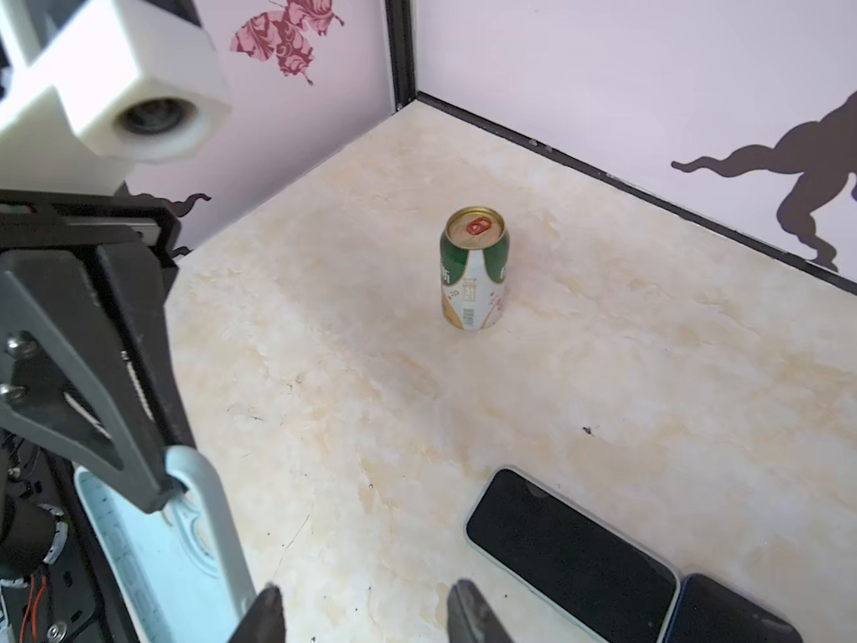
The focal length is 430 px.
Query: Looking at the picture, what's the actual width of the drink can at (x=475, y=267)?
Result: 2.4 inches
Query: Depth to the pale case at (x=571, y=564), please.
Result: 13.5 inches
Query: What distance is there between the drink can at (x=475, y=267) and the pale case at (x=571, y=564)?
Result: 9.7 inches
